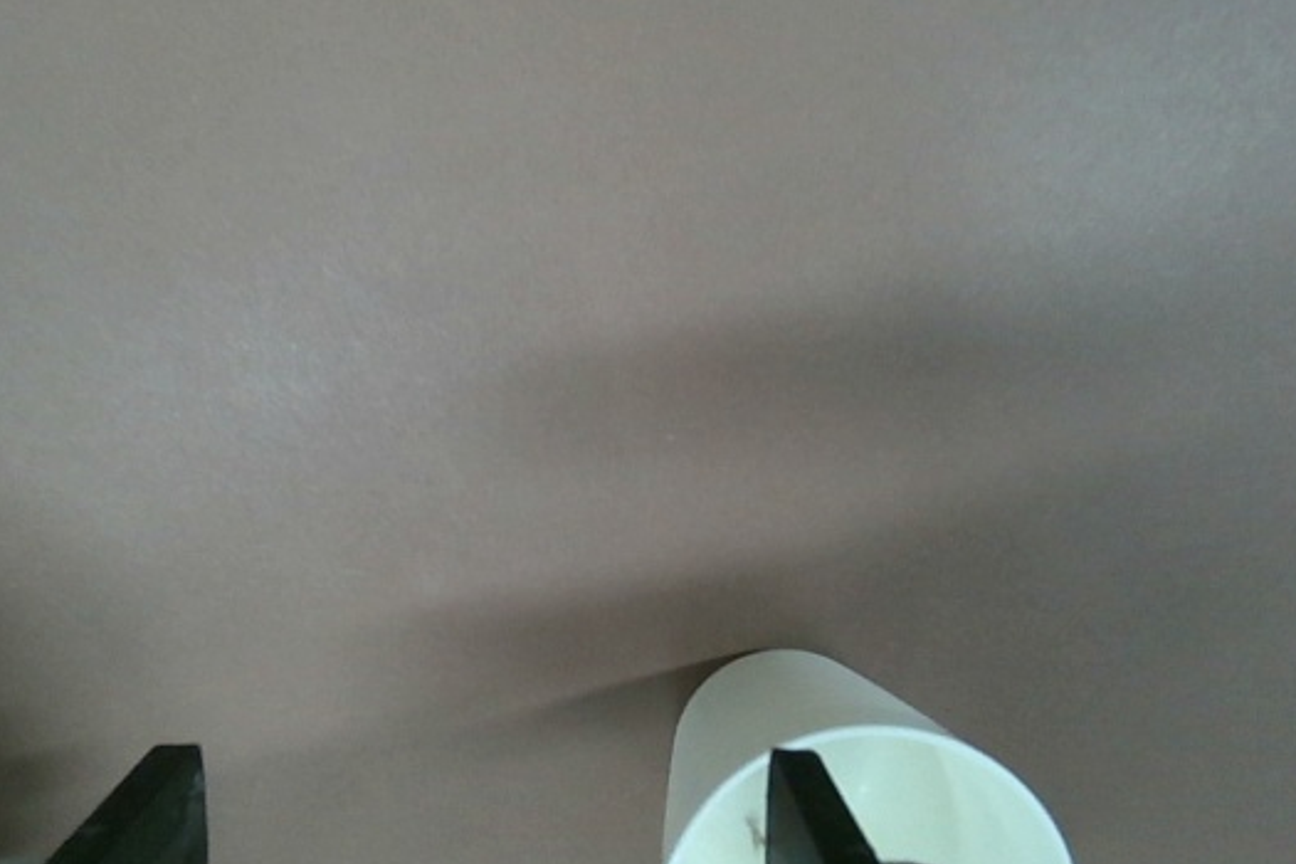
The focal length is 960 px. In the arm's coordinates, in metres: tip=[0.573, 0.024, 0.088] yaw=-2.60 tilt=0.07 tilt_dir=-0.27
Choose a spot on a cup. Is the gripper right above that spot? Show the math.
Cup: pixel (929, 801)
Spot straight below the gripper: (524, 656)
Offset right in the picture: about 0.099 m
Offset up in the picture: about -0.029 m
Picture right, in the arm's axes = (cos(yaw), sin(yaw)) = (cos(-2.60), sin(-2.60)) = (-0.857, -0.516)
Picture up, in the arm's axes = (-sin(yaw), cos(yaw)) = (0.516, -0.857)
Move = offset right * picture right + offset up * picture up = 0.099 * (-0.857, -0.516) + (-0.029) * (0.516, -0.857) = (-0.100, -0.026) m
Goal = tip + move = (0.573, 0.024) + (-0.100, -0.026) = (0.473, -0.002) m
Length of the move = sqrt((-0.100)^2 + (-0.026)^2) = 0.103 m
Lined up (within 0.02 m)? 0.103 >= 0.02, so no
